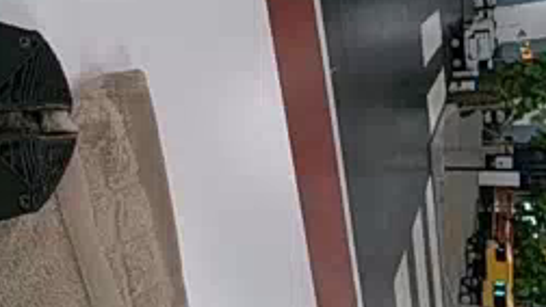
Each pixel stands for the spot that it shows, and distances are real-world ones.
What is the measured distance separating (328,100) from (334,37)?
460mm

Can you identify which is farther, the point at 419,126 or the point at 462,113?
the point at 462,113

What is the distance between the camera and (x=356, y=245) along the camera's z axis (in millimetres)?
3442

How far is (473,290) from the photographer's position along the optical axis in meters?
8.196

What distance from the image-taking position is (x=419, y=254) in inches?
218.50

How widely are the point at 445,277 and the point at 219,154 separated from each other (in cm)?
733.7

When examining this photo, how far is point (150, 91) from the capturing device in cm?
25.5

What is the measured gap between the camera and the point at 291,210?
1.374 ft

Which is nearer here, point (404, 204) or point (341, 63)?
point (341, 63)

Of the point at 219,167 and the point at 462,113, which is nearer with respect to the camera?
the point at 219,167

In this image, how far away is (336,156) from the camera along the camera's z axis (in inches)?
121.60

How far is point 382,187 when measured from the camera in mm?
4148

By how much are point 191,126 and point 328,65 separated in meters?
2.746

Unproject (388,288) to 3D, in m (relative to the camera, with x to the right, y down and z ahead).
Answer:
(0.996, 1.176, 4.297)

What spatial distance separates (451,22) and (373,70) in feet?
20.097

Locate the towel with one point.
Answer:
(137,221)

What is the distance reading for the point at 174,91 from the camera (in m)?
0.274

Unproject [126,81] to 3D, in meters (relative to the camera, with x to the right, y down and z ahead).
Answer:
(-0.075, -0.037, 0.232)
